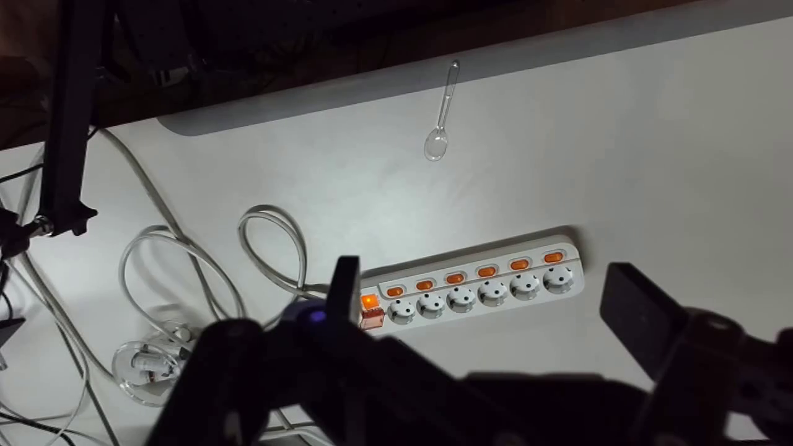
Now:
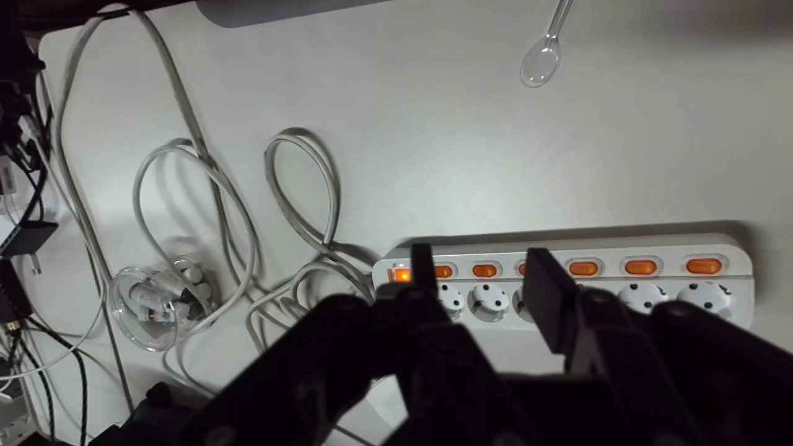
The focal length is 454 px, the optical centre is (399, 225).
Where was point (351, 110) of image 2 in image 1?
[306, 187]
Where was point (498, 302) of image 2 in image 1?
[436, 304]
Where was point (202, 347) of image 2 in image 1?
hidden
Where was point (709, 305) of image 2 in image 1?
[561, 278]
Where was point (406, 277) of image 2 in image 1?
[368, 301]
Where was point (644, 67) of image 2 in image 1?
[499, 142]
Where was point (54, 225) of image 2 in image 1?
[22, 320]
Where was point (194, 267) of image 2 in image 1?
[181, 328]
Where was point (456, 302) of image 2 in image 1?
[407, 310]
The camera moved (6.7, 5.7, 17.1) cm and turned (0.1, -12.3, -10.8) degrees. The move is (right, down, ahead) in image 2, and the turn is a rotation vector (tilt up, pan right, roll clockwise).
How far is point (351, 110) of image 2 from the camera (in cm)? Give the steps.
Same point in image 1: (306, 187)
Lens distortion: small
Corrected for the turn = (306, 187) rotated by (-0.1, 12.3, 10.8) degrees = (413, 181)
Parallax in y = 181 − 110 = 71 px
Pixels from centre = 181 − 225 = -44 px
Depth = (focal length × move down − pixels from centre × move ahead) / parallax = (454 × 5.7 − (-44) × 17.1) / 71 = (2587.8 − (-752.4)) / 71 = 3340.2 / 71 = 47.0 cm
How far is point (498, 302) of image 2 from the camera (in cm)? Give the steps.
Same point in image 1: (436, 304)
Lens distortion: small
Corrected for the turn = (436, 304) rotated by (-0.1, 12.3, 10.8) degrees = (520, 323)
Parallax in x = 520 − 498 = 22 px
Pixels from centre = 520 − 399 = 121 px
Depth = (focal length × move right − pixels from centre × move ahead) / parallax = (454 × 6.7 − 121 × 17.1) / 22 = (3041.8 − 2069.1) / 22 = 972.7 / 22 = 44.2 cm
